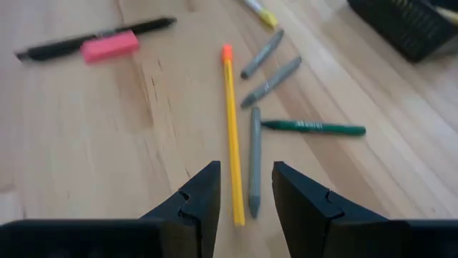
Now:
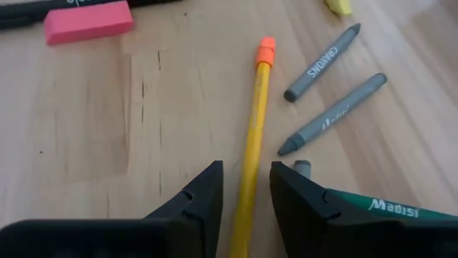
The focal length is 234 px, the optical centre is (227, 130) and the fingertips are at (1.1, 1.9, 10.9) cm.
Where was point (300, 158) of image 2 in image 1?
[253, 106]
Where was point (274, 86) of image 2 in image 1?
[234, 71]
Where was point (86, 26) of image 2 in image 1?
[110, 48]
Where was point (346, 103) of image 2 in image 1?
[279, 75]
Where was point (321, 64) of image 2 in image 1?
[261, 55]
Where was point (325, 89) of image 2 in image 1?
[265, 70]
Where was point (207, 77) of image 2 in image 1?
[192, 71]
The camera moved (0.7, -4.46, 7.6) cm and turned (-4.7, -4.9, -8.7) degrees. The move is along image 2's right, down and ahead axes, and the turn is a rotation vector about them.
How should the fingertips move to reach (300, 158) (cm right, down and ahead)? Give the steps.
In image 1: (253, 106)
Lens distortion: small
Corrected for the turn = (253, 106) rotated by (4.7, 4.9, 8.7) degrees = (279, 92)
Parallax in y = 92 − 158 = -66 px
Pixels from centre = 92 − 130 = -38 px
Depth = (focal length × move down − pixels from centre × move ahead) ÷ parallax = (234 × (-4.46) − (-38) × 7.6) ÷ (-66) = (-1043.64 − (-288.8)) ÷ (-66) = -754.84 ÷ (-66) = 11.4 cm
Right of the camera = (x − centre x) × depth ÷ focal length = (300 − 227) × 11.4 ÷ 234 = 3.6 cm
Down from the camera = (y − centre y) × depth ÷ focal length = (158 − 130) × 11.4 ÷ 234 = 1.4 cm
From the fingertips = (right, down, depth) − fingertips = (3.6, 1.4, 11.4) − (1.1, 1.9, 10.9) = (2.5, -0.5, 0.5) cm
Is that point where the fingertips would close? maybe
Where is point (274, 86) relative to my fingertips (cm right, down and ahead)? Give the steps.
In image 1: (234, 71)
Lens distortion: small
Corrected for the turn = (234, 71) rotated by (4.7, 4.9, 8.7) degrees = (265, 53)
Parallax in y = 53 − 86 = -33 px
Pixels from centre = 53 − 130 = -77 px
Depth = (focal length × move down − pixels from centre × move ahead) ÷ parallax = (234 × (-4.46) − (-77) × 7.6) ÷ (-33) = (-1043.64 − (-585.2)) ÷ (-33) = -458.44 ÷ (-33) = 13.9 cm
Right of the camera = (x − centre x) × depth ÷ focal length = (274 − 227) × 13.9 ÷ 234 = 2.8 cm
Down from the camera = (y − centre y) × depth ÷ focal length = (86 − 130) × 13.9 ÷ 234 = -2.6 cm
From the fingertips = (right, down, depth) − fingertips = (2.8, -2.6, 13.9) − (1.1, 1.9, 10.9) = (1.7, -4.5, 3.0) cm
Is that point where the fingertips would close? no
